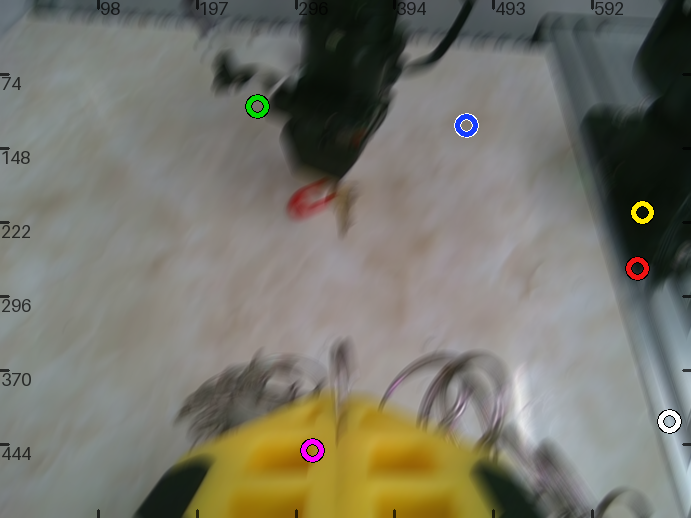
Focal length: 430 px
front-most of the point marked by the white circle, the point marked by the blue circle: The point marked by the white circle.
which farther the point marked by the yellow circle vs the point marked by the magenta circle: The point marked by the yellow circle.
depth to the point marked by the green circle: 459 mm.
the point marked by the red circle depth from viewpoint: 332 mm.
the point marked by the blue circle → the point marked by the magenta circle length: 430 mm.
